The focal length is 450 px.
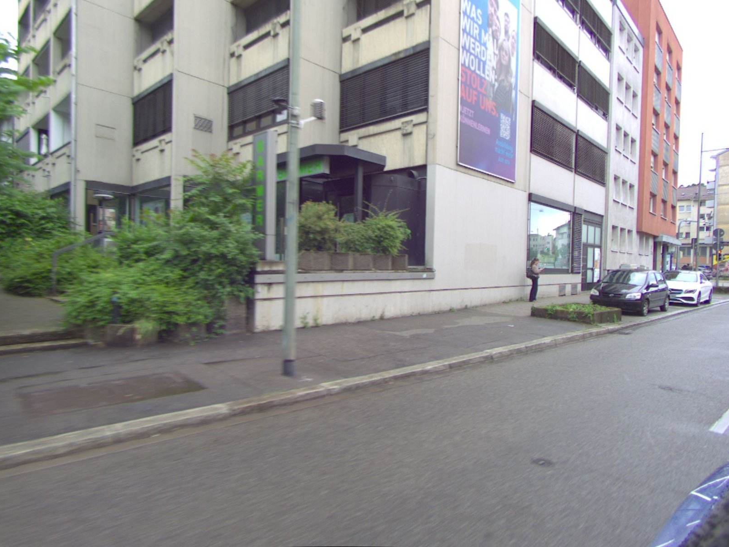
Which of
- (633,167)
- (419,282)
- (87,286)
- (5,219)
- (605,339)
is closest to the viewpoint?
(87,286)

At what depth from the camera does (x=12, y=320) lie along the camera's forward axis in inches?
285

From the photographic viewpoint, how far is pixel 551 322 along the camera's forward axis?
462 inches

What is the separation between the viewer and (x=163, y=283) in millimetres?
7853

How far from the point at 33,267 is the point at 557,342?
12.0 metres

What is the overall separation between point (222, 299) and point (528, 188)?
13.5m

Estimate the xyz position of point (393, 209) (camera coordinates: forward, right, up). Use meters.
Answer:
(12.23, 0.77, 1.65)

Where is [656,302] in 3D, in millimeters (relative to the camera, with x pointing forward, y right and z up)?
(15692, 9760, -932)

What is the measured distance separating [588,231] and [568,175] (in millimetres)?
4134

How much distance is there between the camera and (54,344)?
643cm

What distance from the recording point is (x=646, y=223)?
29796 mm

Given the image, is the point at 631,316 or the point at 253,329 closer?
the point at 253,329

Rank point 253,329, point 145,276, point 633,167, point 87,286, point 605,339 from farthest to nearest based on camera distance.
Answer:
point 633,167 > point 605,339 > point 253,329 > point 145,276 > point 87,286

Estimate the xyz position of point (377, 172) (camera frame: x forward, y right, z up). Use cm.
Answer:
(1254, 34, 268)

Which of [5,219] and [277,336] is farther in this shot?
[5,219]

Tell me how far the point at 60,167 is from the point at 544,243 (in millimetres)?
20178

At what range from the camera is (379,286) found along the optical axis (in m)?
11.2

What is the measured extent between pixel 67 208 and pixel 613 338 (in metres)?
18.0

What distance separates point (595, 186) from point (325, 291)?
18.9m

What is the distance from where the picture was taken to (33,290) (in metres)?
10.2

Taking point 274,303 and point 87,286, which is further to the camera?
point 274,303

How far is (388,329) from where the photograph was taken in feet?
30.9

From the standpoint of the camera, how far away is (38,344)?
6.33 m
